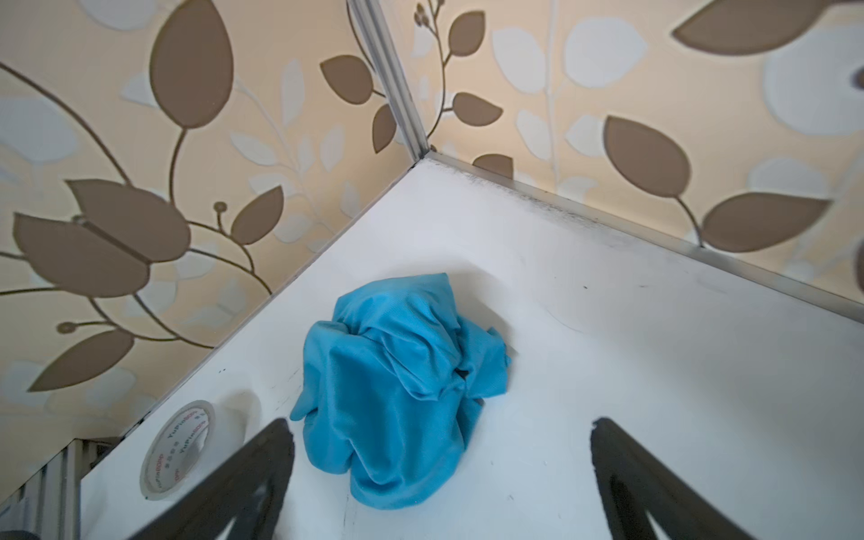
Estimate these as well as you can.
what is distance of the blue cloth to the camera ~12.3 inches
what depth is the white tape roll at ~16.0 inches
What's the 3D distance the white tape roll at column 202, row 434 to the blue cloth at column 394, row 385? ~12.0 inches
